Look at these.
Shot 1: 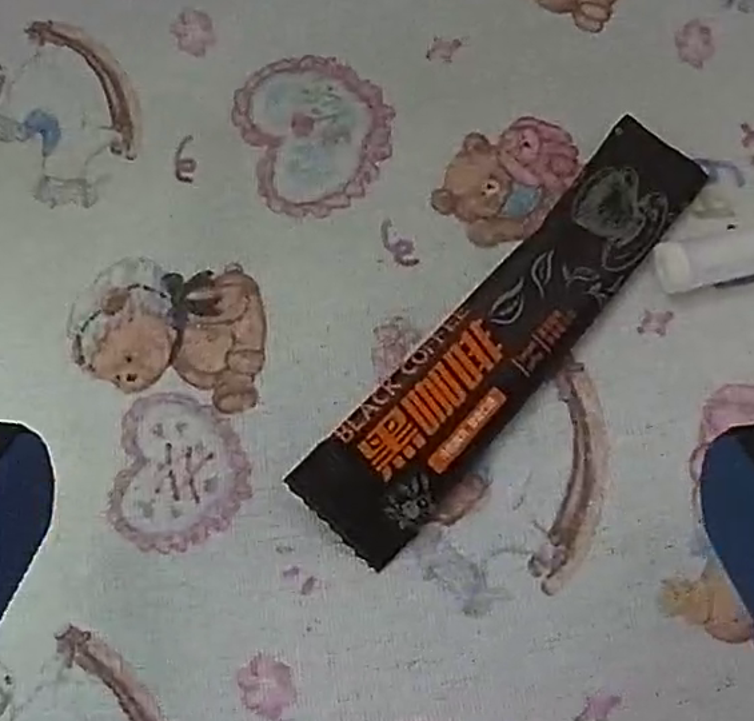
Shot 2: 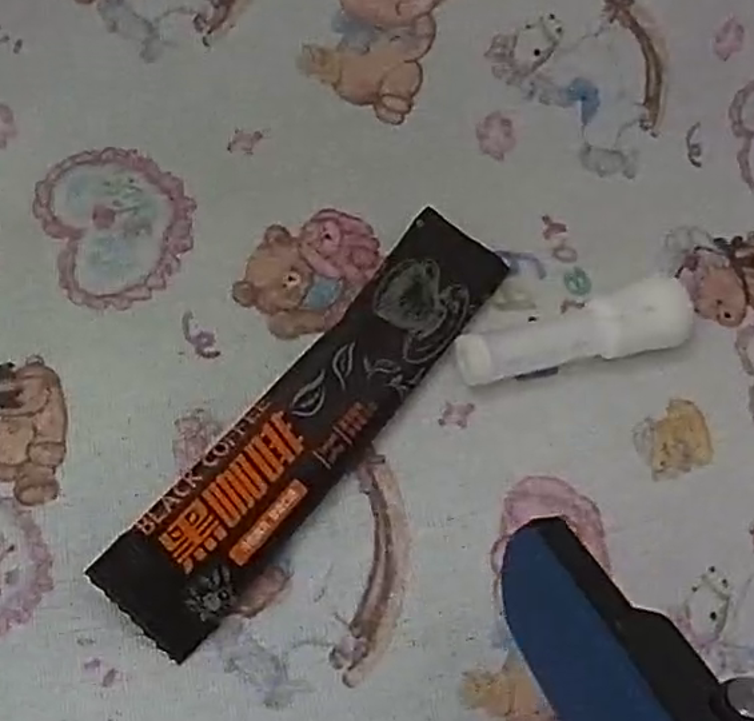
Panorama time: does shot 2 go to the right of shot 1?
yes
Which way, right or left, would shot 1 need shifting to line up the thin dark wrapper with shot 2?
left
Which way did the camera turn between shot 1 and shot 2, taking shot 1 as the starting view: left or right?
right
